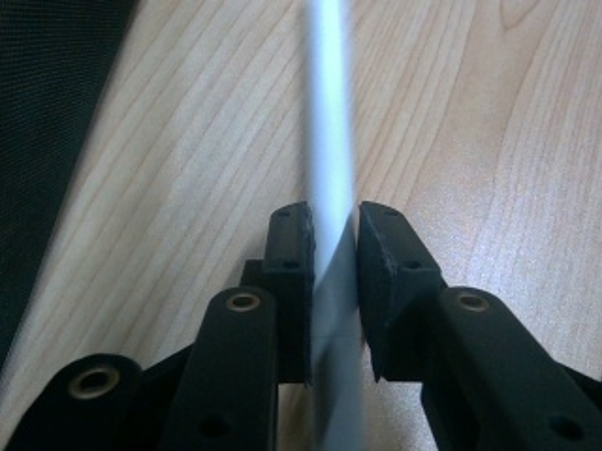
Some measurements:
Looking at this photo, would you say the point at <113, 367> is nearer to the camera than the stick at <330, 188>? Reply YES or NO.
YES
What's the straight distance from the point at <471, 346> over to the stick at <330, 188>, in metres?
0.051 m
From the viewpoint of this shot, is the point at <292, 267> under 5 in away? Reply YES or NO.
YES
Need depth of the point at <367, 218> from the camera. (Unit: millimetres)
92 mm
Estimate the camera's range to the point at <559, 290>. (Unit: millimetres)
112 mm
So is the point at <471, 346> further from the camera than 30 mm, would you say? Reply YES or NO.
YES
